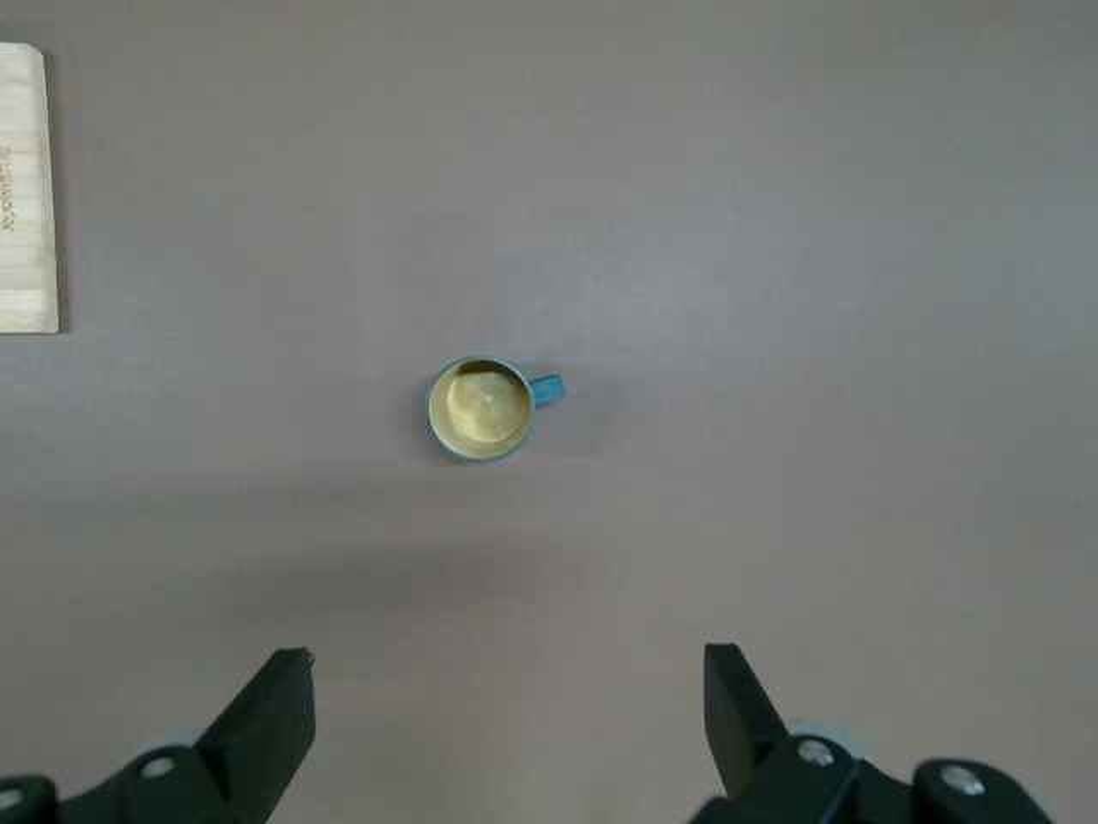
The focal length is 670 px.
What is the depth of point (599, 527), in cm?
60.9
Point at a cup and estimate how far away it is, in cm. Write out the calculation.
Pixel: (482, 402)
Edges: (444, 448), (515, 369)
Span in the image = √((515 − 444)² + (448 − 369)²) = 106 px
Actual span ≈ 8.9 cm
Distance from the camera = focal length × actual span / span in the image = 670 × 8.9 / 106 = 56.3 cm
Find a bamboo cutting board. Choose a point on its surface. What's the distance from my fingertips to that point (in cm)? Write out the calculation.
Where the fingertips would meet: at (509, 656), depth ≈ 16.4 cm
Bamboo cutting board: at (28, 248), depth ≈ 56.4 cm
Forward = object depth − fingertip depth = 56.4 − 16.4 = 40.0 cm
Right of the fingertips ≈ -43.9 cm
Down from the fingertips ≈ -20.3 cm
Straight-line distance = √(forward² + right² + down²) = √(40.0² + (-43.9)² + (-20.3)²) = 62.8 cm
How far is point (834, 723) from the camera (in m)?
0.629
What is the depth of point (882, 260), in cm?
60.0
